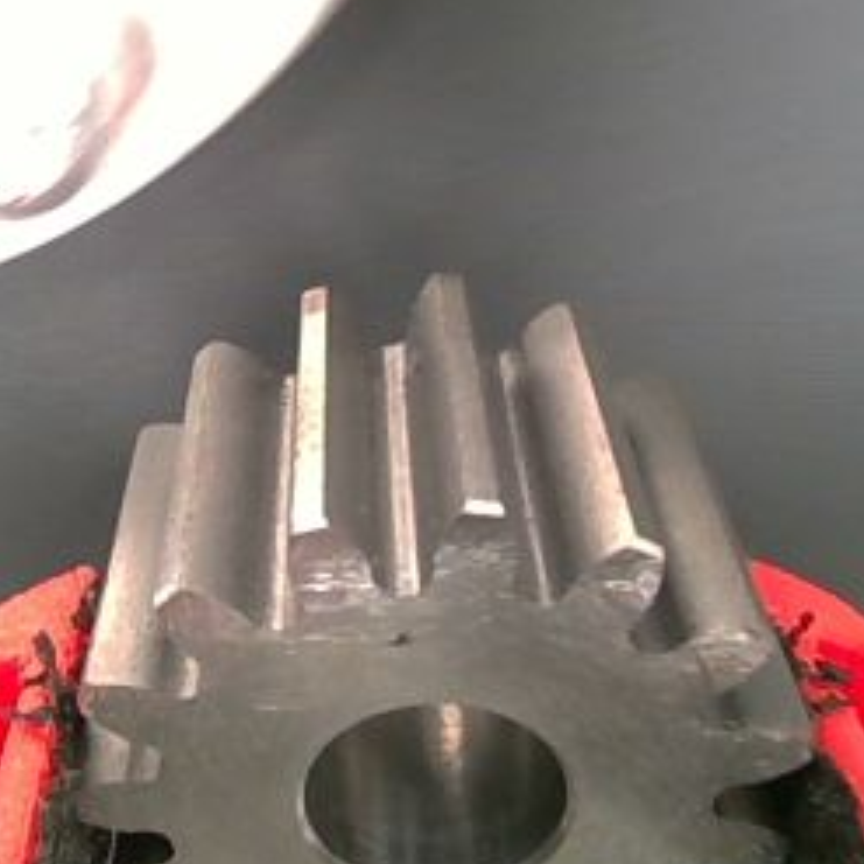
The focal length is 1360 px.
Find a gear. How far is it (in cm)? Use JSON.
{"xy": [435, 683], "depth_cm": 7.4}
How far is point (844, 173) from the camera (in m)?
0.126
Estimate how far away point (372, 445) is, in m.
0.080
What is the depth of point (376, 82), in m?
0.122
